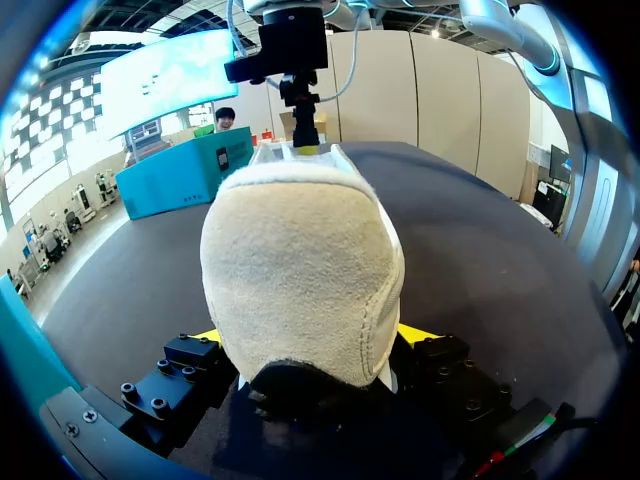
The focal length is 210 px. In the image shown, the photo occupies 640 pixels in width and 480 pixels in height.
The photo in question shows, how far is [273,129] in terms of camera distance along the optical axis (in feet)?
7.09

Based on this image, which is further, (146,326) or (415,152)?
(415,152)

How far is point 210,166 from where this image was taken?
1.275ft

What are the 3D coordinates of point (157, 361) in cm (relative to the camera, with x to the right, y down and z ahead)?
(-13.1, 9.5, 11.5)

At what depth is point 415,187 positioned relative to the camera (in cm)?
35.7

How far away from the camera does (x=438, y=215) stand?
0.868ft

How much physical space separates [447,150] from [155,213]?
247.0 cm

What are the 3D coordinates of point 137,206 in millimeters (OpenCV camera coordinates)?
(-464, -99, 390)

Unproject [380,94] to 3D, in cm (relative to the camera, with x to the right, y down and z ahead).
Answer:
(61.9, -148.9, 163.9)

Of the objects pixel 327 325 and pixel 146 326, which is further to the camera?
pixel 146 326

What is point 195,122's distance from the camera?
2449 mm

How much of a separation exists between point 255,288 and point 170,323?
0.16 metres

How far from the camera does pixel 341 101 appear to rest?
5.848 ft

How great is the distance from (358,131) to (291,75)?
81.97 inches

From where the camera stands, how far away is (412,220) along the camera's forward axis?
0.26m

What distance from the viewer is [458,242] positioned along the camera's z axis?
0.684ft

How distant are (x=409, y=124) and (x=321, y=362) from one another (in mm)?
2311

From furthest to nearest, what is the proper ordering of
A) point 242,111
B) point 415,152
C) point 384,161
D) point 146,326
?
point 242,111 → point 415,152 → point 384,161 → point 146,326

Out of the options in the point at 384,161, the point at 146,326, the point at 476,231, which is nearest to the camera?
the point at 146,326

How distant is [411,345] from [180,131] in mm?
3634

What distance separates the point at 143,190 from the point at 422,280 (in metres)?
0.57

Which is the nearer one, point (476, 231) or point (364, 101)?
point (476, 231)

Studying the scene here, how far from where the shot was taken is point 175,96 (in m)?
0.91
